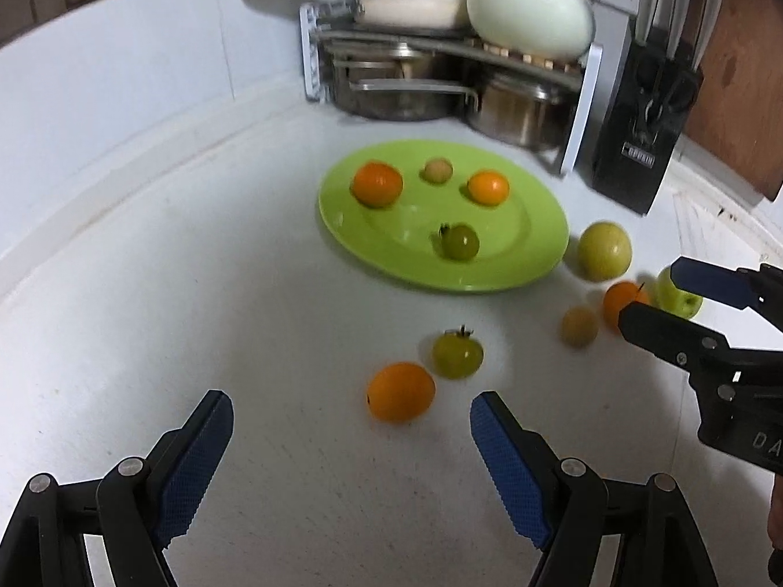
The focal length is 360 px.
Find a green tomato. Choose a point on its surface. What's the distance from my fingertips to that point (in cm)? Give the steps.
Where the fingertips would meet: pixel (351, 393), depth ≈ 13.1 cm
Green tomato: pixel (457, 353), depth ≈ 18.9 cm
Ahead = object depth − fingertip depth = 18.9 − 13.1 = 5.8 cm
Right of the fingertips ≈ 5.8 cm
Down from the fingertips ≈ -0.6 cm
Distance = √(ahead² + right² + down²) = √(5.8² + 5.8² + (-0.6)²) = 8.2 cm
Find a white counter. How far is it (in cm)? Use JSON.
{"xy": [65, 267], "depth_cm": 28.3}
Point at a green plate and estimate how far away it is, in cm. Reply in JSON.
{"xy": [540, 249], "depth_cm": 25.4}
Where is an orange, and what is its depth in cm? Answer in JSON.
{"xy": [401, 391], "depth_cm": 17.3}
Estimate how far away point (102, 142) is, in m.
0.31
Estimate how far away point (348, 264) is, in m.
0.27
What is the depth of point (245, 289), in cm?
25.5
